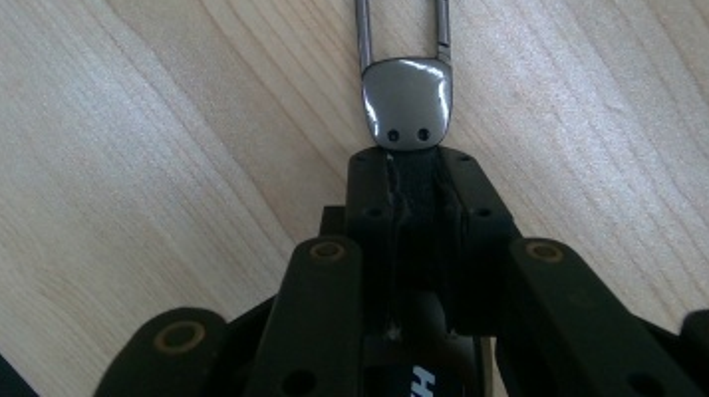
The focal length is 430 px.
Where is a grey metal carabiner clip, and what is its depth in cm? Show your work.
Location: (404, 48)
Edge pixels: (360, 57), (447, 53)
Size in the image = sqrt((447 - 360)**2 + (57 - 53)**2) = 87 px
Real size ~ 2.0 cm
Distance from the camera = focal length * real size / size in the image = 430 * 2.0 / 87 = 9.9 cm
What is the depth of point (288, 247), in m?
0.113
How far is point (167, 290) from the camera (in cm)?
11.6
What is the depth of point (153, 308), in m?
0.117
